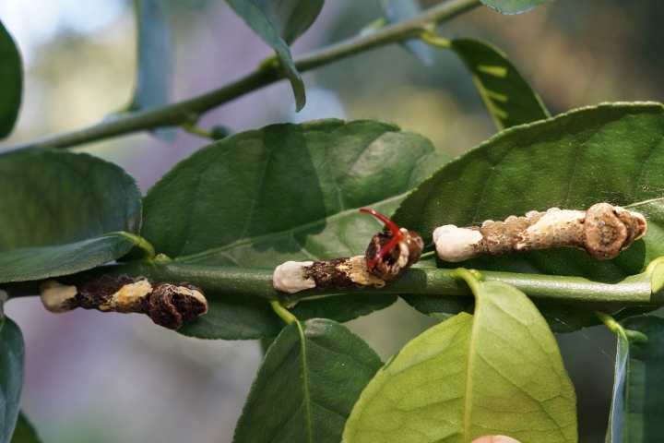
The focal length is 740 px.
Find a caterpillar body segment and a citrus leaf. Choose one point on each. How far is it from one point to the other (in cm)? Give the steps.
Caterpillar body segment: pixel (544, 233), depth ≈ 13.9 cm
Citrus leaf: pixel (283, 209), depth ≈ 16.3 cm
Gap in the image plane ≈ 5.1 cm
Depth gap = 16.3 - 13.9 = 2.4 cm
Distance = √(gap in the image plane² + depth gap²) = √(5.1² + 2.4²) = 5.6 cm
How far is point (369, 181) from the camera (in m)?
0.162
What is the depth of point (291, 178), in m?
0.161
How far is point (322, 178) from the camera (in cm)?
16.1
